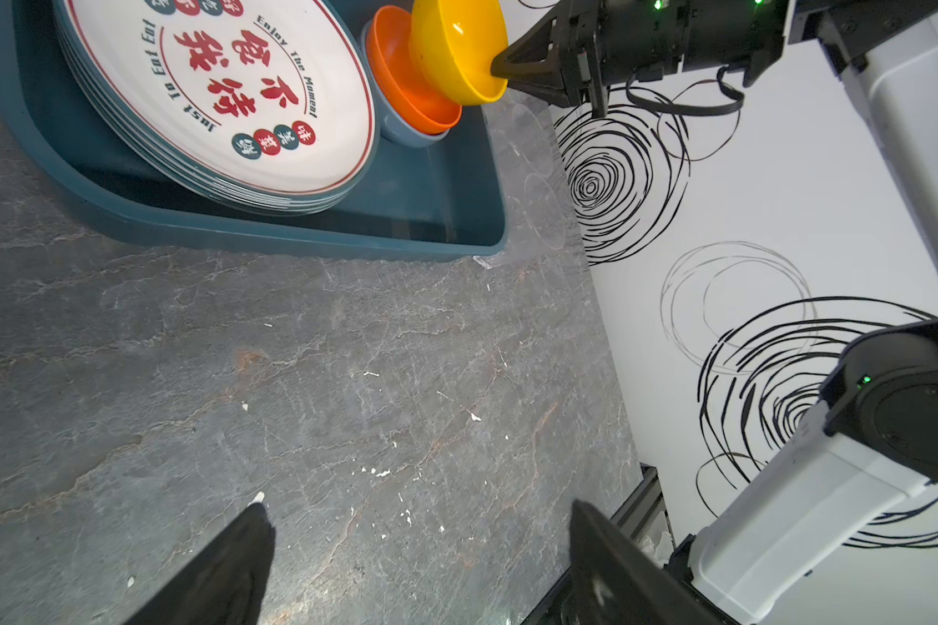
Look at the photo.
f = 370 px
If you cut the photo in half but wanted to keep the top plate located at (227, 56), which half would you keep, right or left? left
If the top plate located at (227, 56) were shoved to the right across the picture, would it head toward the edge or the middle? the middle
